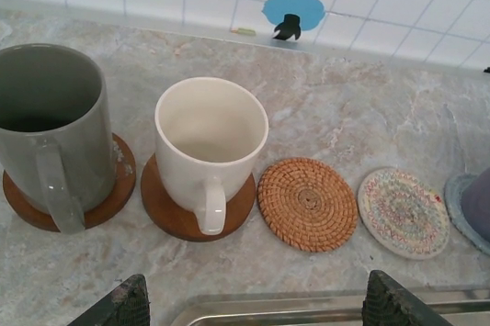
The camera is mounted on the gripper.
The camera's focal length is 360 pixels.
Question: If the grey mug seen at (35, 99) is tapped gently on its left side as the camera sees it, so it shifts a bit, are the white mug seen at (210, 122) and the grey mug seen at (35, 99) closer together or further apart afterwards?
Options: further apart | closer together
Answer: closer together

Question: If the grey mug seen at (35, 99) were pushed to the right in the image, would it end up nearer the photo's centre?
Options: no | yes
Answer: yes

